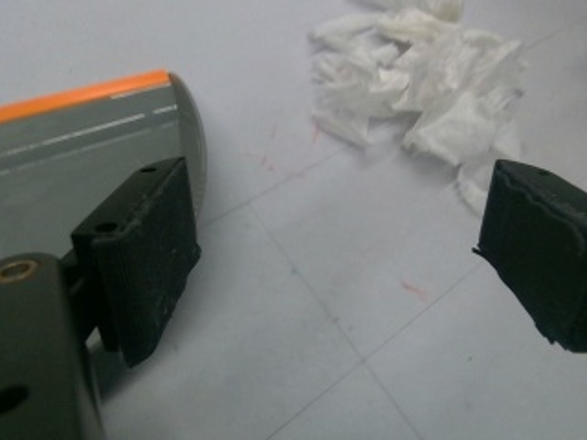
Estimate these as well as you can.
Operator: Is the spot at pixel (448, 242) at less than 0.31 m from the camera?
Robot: yep
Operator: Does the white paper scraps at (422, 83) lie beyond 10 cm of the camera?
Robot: yep
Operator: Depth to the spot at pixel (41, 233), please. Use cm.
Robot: ~18.1 cm
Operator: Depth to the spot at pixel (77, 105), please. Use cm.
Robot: ~21.5 cm
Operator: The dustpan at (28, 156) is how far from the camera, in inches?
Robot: ~7.8 in
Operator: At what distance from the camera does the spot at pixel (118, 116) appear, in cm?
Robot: ~21.3 cm
